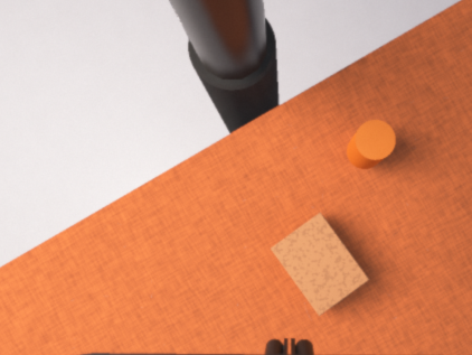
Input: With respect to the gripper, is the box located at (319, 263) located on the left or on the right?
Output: right
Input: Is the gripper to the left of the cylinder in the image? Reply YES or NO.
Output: YES
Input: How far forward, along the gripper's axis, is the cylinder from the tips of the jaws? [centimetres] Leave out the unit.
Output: 19.2
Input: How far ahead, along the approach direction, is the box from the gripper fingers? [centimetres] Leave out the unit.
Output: 18.9
